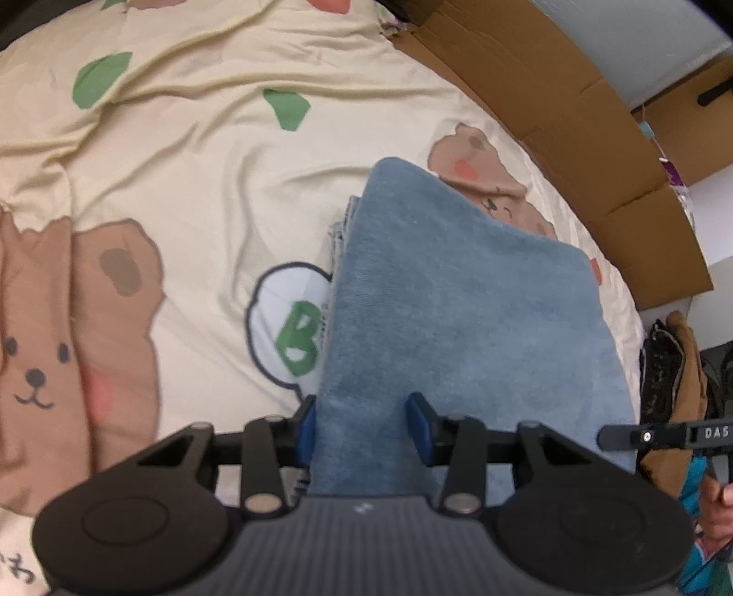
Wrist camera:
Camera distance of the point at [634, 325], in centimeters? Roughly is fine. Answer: 50cm
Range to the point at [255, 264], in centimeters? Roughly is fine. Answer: 20cm
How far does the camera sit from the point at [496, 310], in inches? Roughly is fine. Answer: 8in
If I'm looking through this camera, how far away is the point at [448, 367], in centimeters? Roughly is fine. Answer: 17cm
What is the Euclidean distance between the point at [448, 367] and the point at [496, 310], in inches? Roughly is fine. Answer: 2in
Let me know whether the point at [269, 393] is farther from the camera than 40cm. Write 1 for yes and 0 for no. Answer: 0
